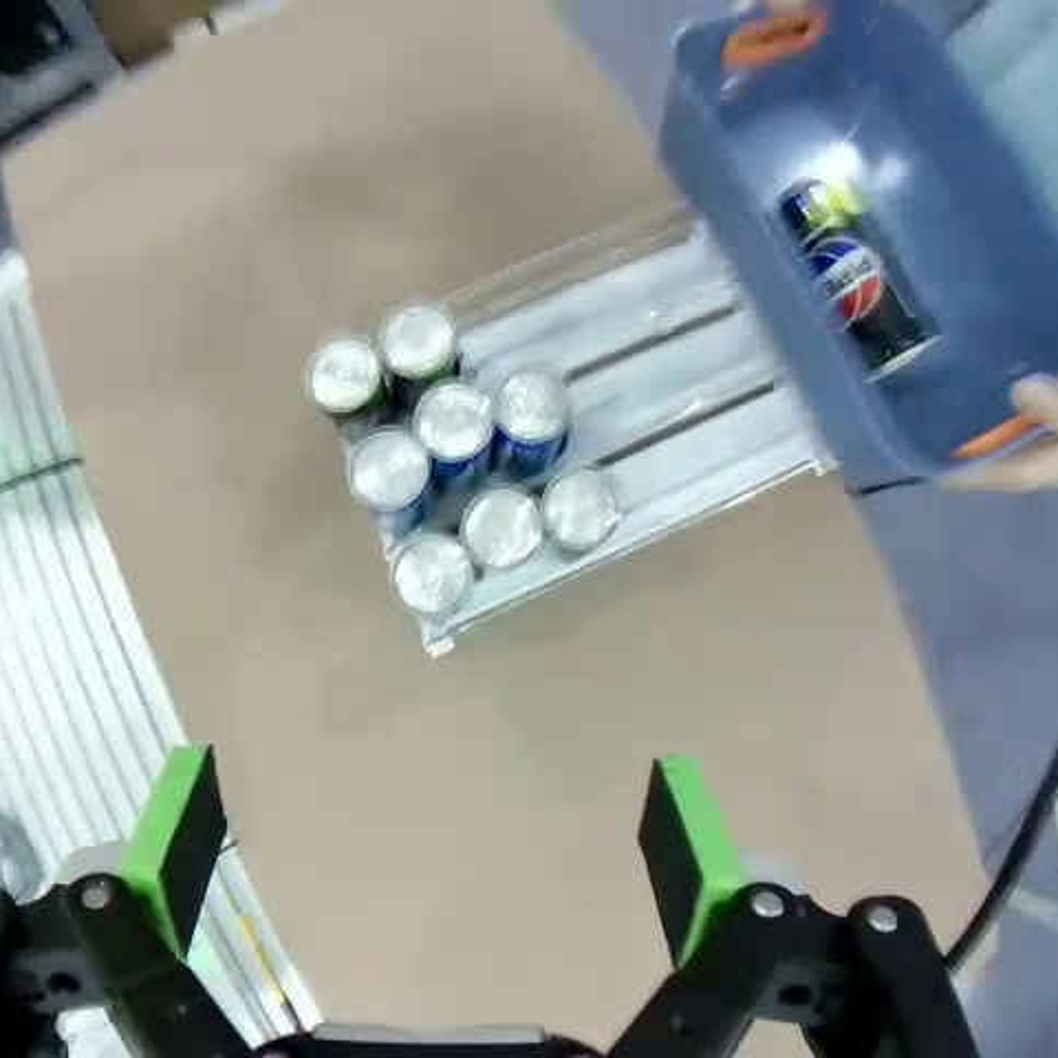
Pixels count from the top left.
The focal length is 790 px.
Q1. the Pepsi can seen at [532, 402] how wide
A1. About 4.7 cm.

